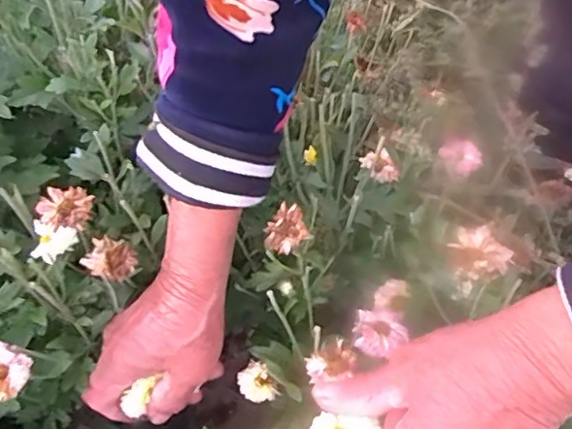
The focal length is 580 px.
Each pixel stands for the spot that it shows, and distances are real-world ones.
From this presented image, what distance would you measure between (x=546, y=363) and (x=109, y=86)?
0.308 meters

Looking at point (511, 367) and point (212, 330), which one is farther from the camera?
point (212, 330)

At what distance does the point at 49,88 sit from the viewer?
383mm

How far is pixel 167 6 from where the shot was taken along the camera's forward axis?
0.288m

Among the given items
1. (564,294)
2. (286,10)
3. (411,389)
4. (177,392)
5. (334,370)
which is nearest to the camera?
(564,294)

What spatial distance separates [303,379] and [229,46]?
209 millimetres

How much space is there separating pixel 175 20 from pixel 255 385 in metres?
0.233

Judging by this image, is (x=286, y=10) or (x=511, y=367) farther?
(x=286, y=10)

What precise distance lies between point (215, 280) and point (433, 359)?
0.451 feet

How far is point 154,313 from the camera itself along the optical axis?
344 mm

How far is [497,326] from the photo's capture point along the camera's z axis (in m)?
0.247

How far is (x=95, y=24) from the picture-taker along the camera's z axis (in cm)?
41.4

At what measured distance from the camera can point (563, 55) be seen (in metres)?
0.432

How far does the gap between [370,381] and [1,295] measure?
9.28 inches

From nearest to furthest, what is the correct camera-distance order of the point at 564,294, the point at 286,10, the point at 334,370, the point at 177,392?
the point at 564,294 < the point at 286,10 < the point at 334,370 < the point at 177,392

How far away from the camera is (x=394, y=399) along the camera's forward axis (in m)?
0.273

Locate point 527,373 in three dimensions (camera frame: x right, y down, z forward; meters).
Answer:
(0.100, 0.066, 0.237)

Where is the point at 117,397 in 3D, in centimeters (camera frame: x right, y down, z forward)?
(-10.7, 11.6, 36.8)

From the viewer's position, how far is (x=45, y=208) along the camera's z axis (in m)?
0.331

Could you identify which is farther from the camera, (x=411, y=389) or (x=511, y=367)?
(x=411, y=389)

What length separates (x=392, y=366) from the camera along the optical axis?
10.93 inches

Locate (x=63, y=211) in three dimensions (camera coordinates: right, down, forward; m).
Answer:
(-0.125, -0.002, 0.328)

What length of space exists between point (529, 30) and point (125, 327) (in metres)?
0.358
